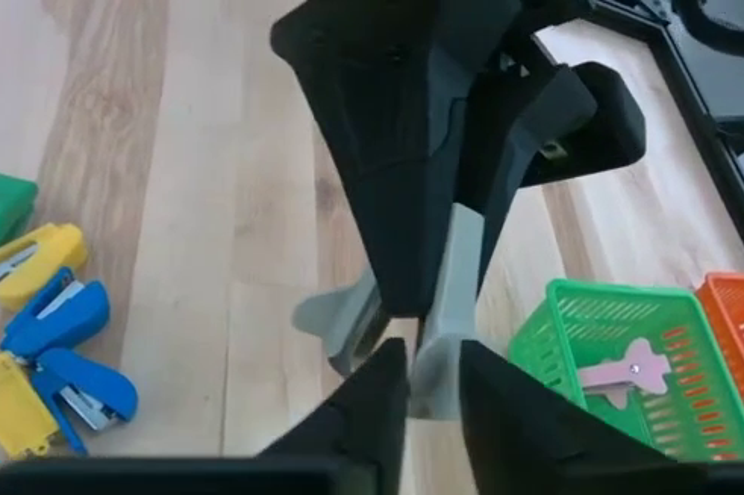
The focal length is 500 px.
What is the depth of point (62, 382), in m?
0.182
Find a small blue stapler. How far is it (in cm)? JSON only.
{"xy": [64, 315], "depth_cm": 19.2}
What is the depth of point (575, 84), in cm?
13.9
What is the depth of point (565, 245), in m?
0.352
